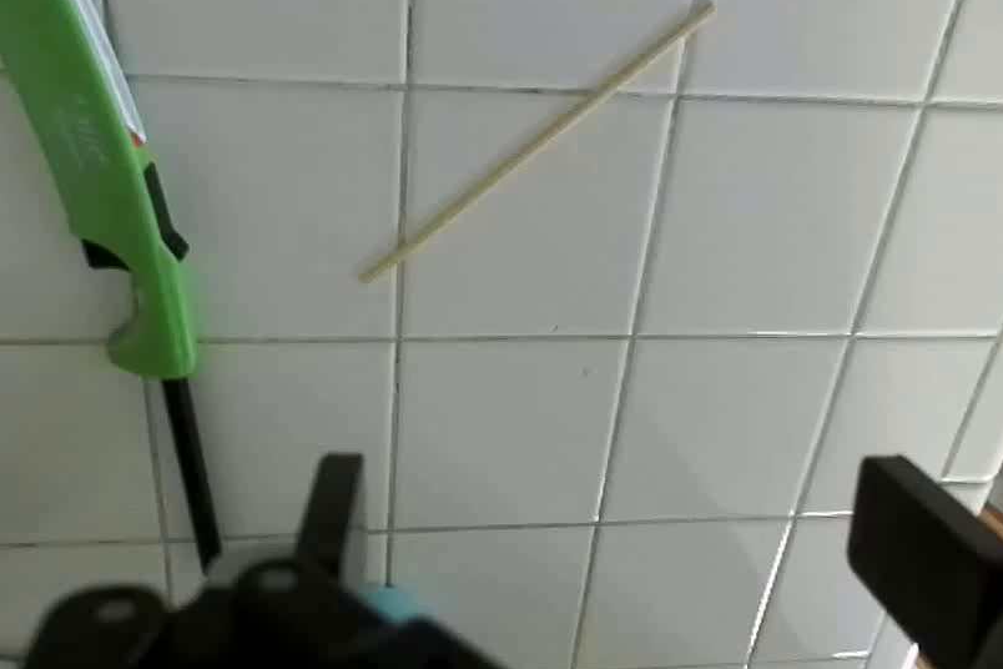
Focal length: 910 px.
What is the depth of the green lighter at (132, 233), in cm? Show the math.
Real span ≈ 3.7 cm
Endpoints: (84, 253), (171, 219)
Span in pixels = √((171 - 84)² + (253 - 219)²) = 93 px
Distance = focal length · real span / span in pixels = 910 · 3.7 / 93 = 36.2 cm
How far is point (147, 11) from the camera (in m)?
0.339
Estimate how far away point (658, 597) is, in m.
0.524
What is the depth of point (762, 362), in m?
0.452
